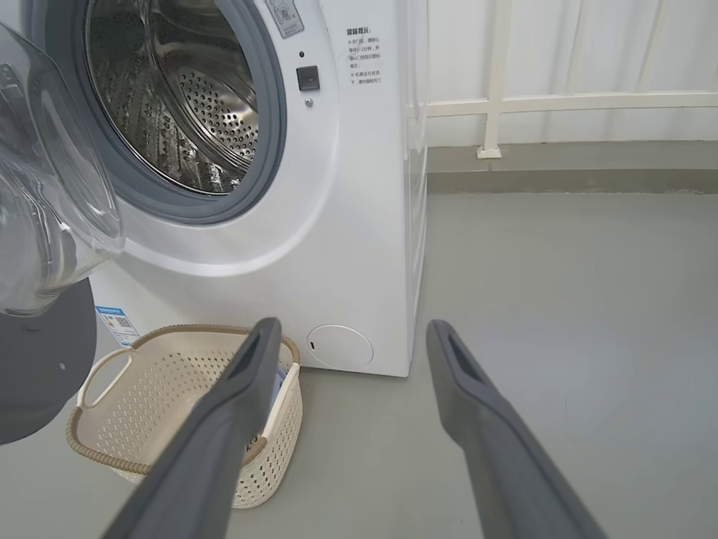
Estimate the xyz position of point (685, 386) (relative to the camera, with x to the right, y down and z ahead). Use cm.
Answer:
(47.7, 17.1, 54.3)

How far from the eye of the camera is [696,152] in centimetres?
105.1

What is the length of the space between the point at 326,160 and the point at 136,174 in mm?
294

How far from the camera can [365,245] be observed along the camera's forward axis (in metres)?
0.444

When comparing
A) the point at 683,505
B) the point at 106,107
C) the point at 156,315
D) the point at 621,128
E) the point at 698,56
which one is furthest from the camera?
the point at 621,128

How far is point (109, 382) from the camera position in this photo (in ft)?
1.653

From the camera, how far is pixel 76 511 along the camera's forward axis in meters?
0.475

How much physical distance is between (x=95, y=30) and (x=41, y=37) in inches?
4.62

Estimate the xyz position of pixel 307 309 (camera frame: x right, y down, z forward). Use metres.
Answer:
(-0.076, 0.059, 0.530)

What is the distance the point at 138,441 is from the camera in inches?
20.78

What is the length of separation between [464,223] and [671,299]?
18.31 inches

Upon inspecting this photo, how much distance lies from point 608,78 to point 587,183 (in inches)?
11.09

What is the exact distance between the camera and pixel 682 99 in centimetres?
97.8

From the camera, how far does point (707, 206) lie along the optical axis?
3.129ft

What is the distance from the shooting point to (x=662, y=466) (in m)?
0.456

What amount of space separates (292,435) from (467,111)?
0.973m

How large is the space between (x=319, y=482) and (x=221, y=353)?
240 mm

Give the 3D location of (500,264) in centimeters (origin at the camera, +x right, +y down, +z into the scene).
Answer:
(31.5, -1.0, 83.6)

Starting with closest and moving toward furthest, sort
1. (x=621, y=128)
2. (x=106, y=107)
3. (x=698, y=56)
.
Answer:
(x=106, y=107) → (x=698, y=56) → (x=621, y=128)

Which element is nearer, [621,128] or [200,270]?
[200,270]

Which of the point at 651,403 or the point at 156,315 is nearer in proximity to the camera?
the point at 651,403

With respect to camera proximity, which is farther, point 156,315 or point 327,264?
point 156,315

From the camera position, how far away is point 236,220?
0.486 meters
